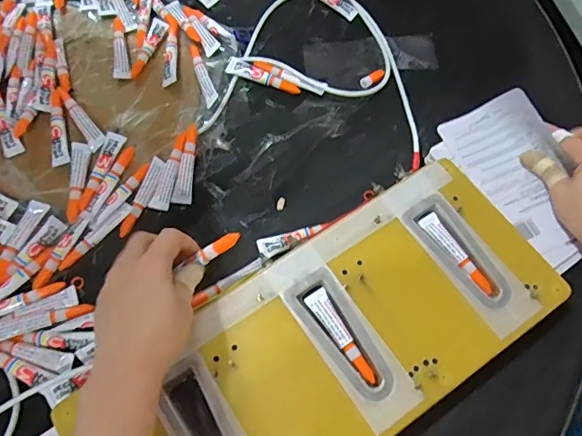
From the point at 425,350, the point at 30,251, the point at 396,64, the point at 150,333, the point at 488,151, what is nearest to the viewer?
the point at 150,333

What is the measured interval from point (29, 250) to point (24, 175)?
89 millimetres

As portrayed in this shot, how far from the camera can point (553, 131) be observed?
47.6cm

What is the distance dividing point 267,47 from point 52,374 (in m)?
0.416

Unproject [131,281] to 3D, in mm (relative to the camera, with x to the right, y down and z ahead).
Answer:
(-111, 44, 328)

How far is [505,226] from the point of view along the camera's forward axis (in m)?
0.435

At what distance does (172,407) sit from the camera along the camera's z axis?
1.220 ft

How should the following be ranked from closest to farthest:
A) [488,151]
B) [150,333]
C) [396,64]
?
[150,333]
[488,151]
[396,64]

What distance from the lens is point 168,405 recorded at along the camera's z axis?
37.1 centimetres

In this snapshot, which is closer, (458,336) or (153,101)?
(458,336)

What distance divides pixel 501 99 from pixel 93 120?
1.403 feet

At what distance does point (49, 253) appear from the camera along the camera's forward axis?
1.484 ft

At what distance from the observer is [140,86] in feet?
1.741

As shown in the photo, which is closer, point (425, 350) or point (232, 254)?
point (425, 350)

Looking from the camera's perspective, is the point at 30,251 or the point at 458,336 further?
the point at 30,251

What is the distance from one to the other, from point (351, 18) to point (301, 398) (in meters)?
0.451

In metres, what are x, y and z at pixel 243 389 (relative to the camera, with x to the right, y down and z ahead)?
(-0.038, 0.137, 0.377)

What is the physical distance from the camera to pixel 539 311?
40.1 cm

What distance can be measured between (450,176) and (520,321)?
14.5cm

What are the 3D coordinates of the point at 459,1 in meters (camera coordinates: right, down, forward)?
(0.212, -0.273, 0.592)

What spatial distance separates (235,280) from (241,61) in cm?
26.1

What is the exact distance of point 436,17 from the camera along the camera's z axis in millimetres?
600

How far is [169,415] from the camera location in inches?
14.46
